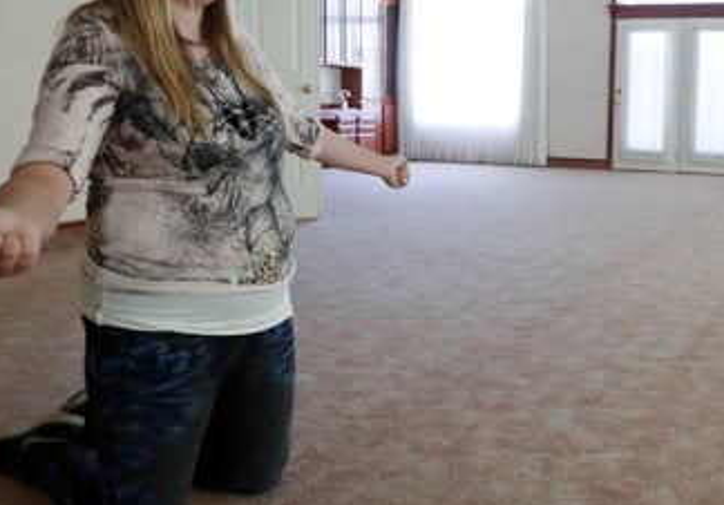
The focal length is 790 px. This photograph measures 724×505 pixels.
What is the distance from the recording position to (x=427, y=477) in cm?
171

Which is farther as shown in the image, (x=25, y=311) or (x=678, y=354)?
(x=25, y=311)

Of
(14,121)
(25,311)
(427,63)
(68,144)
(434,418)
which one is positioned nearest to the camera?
(68,144)

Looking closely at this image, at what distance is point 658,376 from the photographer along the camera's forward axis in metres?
2.23

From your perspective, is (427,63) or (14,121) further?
(427,63)

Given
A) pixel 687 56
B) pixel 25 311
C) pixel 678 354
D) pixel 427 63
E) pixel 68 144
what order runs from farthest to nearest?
pixel 427 63, pixel 687 56, pixel 25 311, pixel 678 354, pixel 68 144

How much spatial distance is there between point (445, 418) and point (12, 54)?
3.24 meters

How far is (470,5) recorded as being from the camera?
35.0ft

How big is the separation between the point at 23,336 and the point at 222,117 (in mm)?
1807

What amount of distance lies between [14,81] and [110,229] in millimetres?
3274

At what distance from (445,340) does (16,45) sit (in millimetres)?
2838

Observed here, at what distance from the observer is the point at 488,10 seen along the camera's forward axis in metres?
10.5

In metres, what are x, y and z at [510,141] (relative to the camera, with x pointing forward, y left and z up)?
(10.64, -2.07, 1.53)

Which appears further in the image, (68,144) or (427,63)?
(427,63)

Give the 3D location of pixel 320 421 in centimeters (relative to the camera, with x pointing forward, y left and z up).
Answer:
(205, 8, -41)

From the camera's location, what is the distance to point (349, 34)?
10.4 metres

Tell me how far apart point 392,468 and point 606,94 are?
918 cm

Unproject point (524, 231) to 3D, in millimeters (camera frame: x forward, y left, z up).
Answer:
(4917, -1039, 136)

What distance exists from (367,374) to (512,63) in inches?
349

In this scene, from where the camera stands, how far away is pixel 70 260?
169 inches

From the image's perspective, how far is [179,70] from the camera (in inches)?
52.6

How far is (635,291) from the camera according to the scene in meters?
3.26

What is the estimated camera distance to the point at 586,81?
33.2ft
